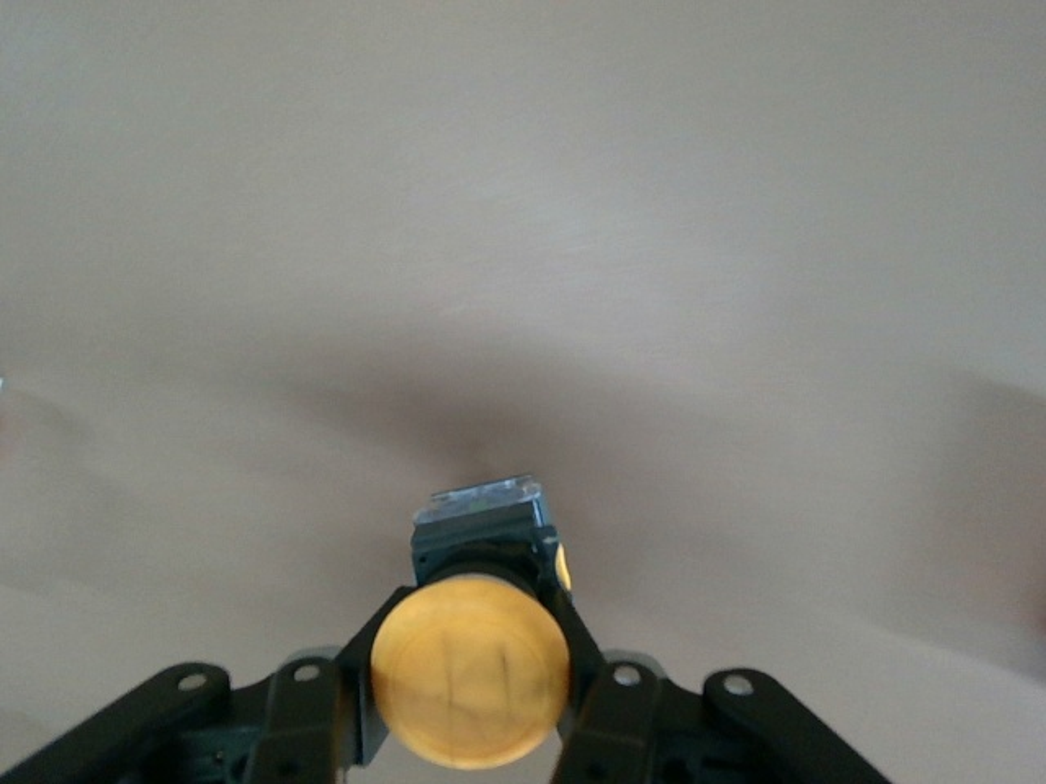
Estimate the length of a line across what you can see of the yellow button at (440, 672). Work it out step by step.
Real size ≈ 3.8 cm
Endpoints: (371, 672), (567, 672)
Apparent size = 567 − 371 = 196 px
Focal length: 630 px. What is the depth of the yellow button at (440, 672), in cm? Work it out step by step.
Distance = focal length × real size ÷ apparent size = 630 × 3.8 ÷ 196 = 12.2 cm
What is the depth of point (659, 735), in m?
0.097
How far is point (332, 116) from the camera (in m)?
0.236
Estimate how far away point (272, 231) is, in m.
0.241
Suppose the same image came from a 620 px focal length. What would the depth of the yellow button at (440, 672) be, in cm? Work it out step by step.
Distance = focal length × real size ÷ apparent size = 620 × 3.8 ÷ 196 = 12.0 cm
